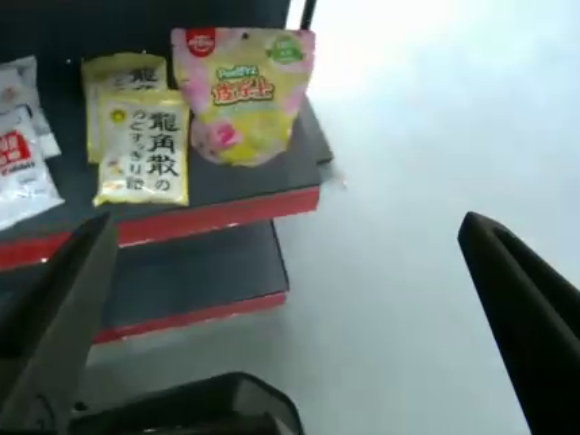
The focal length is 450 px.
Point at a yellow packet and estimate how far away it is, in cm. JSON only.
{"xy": [141, 115], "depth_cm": 67.3}
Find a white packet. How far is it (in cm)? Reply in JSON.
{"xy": [25, 66], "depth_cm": 66.7}
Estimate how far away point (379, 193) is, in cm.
133.9
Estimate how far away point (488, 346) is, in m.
1.232
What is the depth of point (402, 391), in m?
1.159
